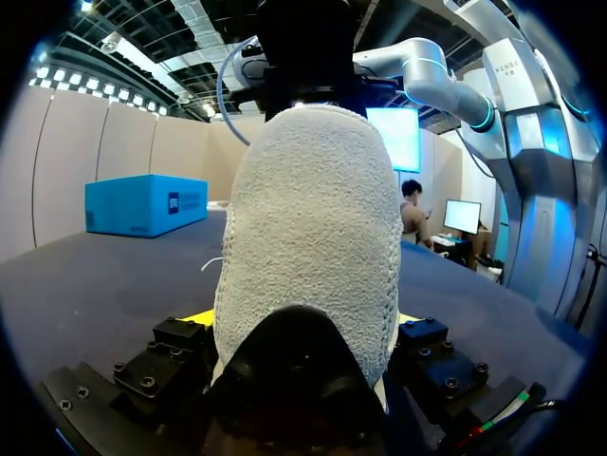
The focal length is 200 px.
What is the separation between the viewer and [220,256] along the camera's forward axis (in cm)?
30.5

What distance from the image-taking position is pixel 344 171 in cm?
6.2

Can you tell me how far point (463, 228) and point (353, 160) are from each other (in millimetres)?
2648

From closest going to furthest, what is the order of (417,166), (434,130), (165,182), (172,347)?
(172,347) → (165,182) → (417,166) → (434,130)

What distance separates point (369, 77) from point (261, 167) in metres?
0.139

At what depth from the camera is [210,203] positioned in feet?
6.045

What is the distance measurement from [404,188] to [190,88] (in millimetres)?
5636

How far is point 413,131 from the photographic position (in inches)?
58.52

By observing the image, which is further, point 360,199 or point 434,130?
point 434,130

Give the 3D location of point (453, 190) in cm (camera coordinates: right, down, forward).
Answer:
(214.8, -59.7, 219.5)

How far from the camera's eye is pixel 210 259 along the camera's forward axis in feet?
0.913

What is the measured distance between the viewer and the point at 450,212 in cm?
206.9

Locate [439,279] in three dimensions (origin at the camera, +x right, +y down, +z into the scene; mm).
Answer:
(207, 71, 245)

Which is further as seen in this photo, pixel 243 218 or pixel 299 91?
pixel 299 91

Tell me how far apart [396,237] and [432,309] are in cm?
16.5

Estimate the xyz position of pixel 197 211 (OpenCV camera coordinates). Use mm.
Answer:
(-355, -73, 618)

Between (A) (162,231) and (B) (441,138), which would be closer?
(A) (162,231)

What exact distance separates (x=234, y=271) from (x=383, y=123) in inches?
81.04

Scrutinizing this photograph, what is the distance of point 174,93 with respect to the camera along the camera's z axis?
3.708 m

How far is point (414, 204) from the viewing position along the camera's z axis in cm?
178.3

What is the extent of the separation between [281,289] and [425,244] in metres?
2.028

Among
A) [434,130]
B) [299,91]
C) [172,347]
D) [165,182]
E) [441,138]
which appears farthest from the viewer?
[434,130]

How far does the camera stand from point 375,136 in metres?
0.067
